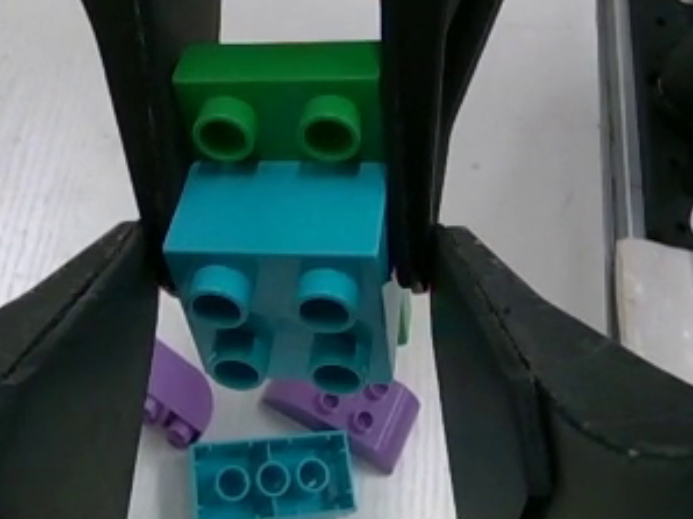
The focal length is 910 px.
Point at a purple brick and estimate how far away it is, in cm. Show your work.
Position in the image: (182, 401)
Endpoints: (172, 442), (186, 362)
Size in the image = √((186 − 172)² + (442 − 362)²) = 81 px
True size ≈ 3.2 cm
Distance from the camera = focal length × true size ÷ size in the image = 910 × 3.2 ÷ 81 = 36.0 cm
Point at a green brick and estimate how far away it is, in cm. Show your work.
Position in the image: (254, 98)
Endpoints: (180, 102), (377, 102)
Size in the image = 377 − 180 = 197 px
True size ≈ 3.0 cm
Distance from the camera = focal length × true size ÷ size in the image = 910 × 3.0 ÷ 197 = 13.9 cm
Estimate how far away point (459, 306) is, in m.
0.11
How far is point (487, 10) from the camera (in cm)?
16.1
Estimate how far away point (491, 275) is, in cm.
11.7
